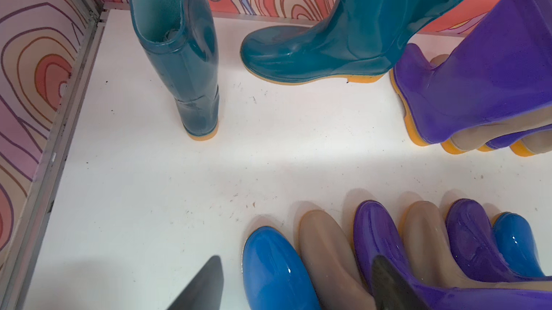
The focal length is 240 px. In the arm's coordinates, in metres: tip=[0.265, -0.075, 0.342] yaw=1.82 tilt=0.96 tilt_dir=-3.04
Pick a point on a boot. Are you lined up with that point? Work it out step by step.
Boot: pixel (173, 59)
Where the gripper would land if it went straight down: (256, 266)
Offset right in the image ≈ -0.097 m
Offset up in the image ≈ 0.158 m
Image right, in the arm's axes = (cos(yaw), sin(yaw)) = (cos(1.82), sin(1.82)) = (-0.247, 0.969)
Image up, in the arm's axes = (-sin(yaw), cos(yaw)) = (-0.969, -0.247)
Move = offset right × image right + offset up × image up = -0.097 × (-0.247, 0.969) + 0.158 × (-0.969, -0.247) = (-0.129, -0.133) m
Target = tip + move = (0.265, -0.075) + (-0.129, -0.133) = (0.136, -0.208) m
Distance to move = √((-0.129)² + (-0.133)²) = 0.185 m
Lined up (within 0.02 m)? 0.185 ≥ 0.02, so no
